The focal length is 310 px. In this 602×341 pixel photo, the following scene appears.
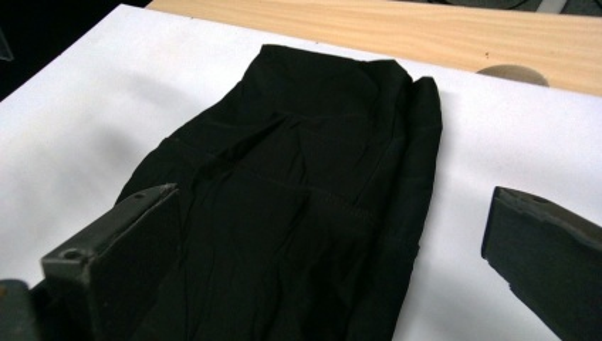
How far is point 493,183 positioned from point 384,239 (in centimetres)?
6.4

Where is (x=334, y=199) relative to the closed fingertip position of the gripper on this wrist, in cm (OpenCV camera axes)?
(0.8, 0.8, 4.1)

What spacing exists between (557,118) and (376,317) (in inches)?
5.62

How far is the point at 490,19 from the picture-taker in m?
0.252

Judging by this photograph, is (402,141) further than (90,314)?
Yes

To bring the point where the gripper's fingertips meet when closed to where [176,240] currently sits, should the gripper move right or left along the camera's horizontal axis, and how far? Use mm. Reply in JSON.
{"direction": "left", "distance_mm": 40}

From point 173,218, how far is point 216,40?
30.3cm

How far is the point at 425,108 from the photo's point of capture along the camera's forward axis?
7.08 inches

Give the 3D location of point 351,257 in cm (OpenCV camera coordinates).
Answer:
(2.3, 4.0, 14.2)

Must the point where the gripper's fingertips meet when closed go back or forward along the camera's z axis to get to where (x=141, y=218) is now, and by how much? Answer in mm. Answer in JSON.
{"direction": "back", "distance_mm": 47}

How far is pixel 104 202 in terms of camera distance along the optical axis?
244mm

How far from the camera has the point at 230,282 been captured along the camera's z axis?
6.43 inches

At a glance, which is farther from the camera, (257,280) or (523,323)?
(257,280)

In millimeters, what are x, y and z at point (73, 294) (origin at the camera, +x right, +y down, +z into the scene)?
(-37, 20, 50)

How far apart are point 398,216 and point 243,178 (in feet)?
0.316

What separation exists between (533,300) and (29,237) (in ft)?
1.075

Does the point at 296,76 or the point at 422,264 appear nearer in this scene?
the point at 422,264

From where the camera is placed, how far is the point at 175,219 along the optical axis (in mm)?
77

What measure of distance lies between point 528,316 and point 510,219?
0.079 metres

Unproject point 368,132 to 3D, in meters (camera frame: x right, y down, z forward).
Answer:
(0.040, -0.022, 0.182)

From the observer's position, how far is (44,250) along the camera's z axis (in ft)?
0.768

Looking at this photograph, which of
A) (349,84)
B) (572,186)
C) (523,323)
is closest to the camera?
(523,323)

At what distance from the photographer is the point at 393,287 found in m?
0.138

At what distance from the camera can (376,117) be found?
0.183m

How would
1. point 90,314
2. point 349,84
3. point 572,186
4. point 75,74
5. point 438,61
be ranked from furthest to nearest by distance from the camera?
point 75,74
point 438,61
point 349,84
point 572,186
point 90,314

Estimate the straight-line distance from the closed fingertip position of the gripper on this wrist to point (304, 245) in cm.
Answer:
4.7

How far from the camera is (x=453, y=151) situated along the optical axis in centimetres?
17.2
